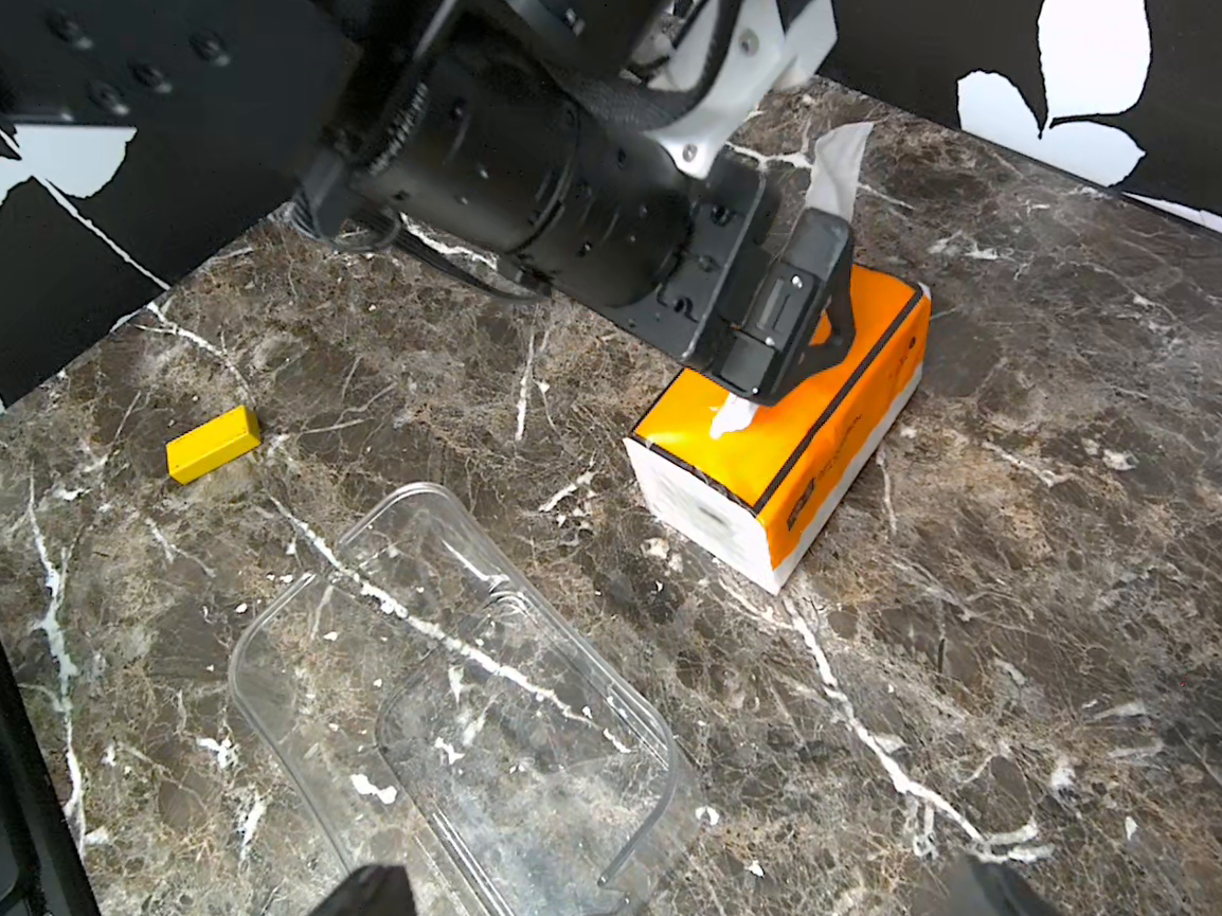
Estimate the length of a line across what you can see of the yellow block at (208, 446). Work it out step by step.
True size ≈ 6.5 cm
Edges: (169, 468), (256, 421)
Size in pixels = √((256 - 169)² + (468 - 421)²) = 99 px
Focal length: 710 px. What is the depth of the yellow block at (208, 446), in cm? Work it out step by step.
Depth = focal length × true size / size in pixels = 710 × 6.5 / 99 = 46.6 cm
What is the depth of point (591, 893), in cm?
33.4
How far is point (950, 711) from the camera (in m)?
0.345
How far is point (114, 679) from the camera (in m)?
0.435
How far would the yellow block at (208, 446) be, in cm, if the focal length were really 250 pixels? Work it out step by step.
Depth = focal length × true size / size in pixels = 250 × 6.5 / 99 = 16.4 cm
